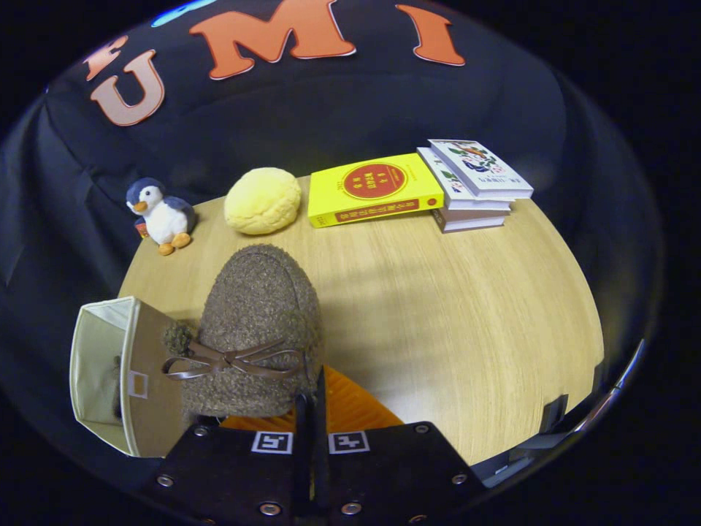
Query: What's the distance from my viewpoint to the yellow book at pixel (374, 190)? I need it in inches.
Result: 18.8
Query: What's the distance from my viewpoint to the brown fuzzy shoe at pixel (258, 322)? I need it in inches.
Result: 4.6
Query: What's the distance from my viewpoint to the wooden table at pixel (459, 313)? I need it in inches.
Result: 13.8
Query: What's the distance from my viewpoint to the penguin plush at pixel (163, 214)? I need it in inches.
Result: 17.9
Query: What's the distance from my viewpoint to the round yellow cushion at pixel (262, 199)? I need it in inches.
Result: 16.8
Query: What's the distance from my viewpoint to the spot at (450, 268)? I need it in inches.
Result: 16.0
